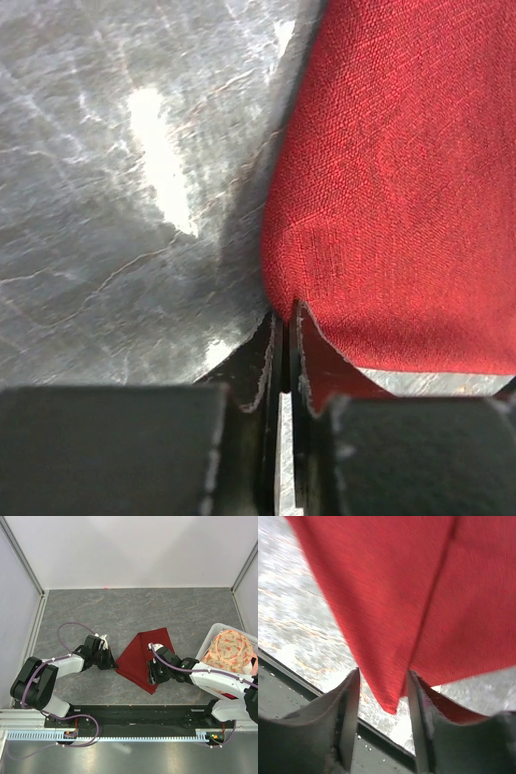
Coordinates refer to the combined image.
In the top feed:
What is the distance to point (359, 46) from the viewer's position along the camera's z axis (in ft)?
0.419

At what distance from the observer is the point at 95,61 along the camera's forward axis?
100 mm

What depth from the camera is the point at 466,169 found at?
0.178 m

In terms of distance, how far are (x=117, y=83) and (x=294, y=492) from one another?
0.096 m

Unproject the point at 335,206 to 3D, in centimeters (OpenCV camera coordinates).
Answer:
(2.7, -1.8, 14.3)

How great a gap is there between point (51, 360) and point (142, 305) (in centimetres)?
2.8

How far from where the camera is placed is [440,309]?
0.200 m

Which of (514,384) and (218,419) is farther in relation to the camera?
(514,384)

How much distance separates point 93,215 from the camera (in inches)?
4.38

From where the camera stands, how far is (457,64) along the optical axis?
0.507 ft

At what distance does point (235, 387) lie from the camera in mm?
77

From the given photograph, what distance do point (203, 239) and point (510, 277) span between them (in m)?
0.183

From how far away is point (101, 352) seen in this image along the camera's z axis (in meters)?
0.126

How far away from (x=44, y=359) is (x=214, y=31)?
0.098 m

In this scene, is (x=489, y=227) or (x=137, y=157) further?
(x=489, y=227)

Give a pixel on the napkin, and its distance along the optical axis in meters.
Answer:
(415, 183), 0.164 meters

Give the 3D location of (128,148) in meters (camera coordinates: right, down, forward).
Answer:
(-0.033, -0.028, 0.110)

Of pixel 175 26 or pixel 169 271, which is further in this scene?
pixel 169 271
